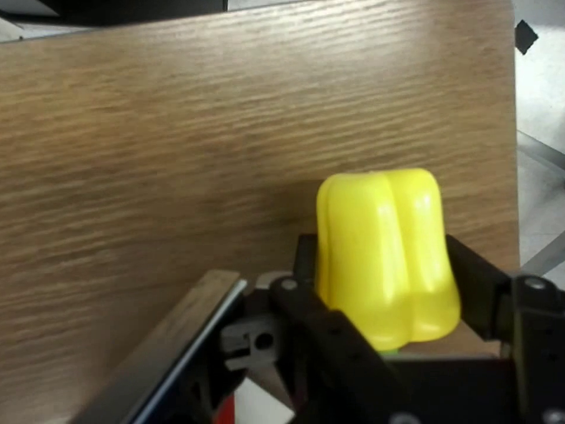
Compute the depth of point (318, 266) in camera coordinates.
14.9 centimetres.
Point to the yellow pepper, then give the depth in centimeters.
(389, 254), 13.9 centimetres
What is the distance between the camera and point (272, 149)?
17.9 centimetres.
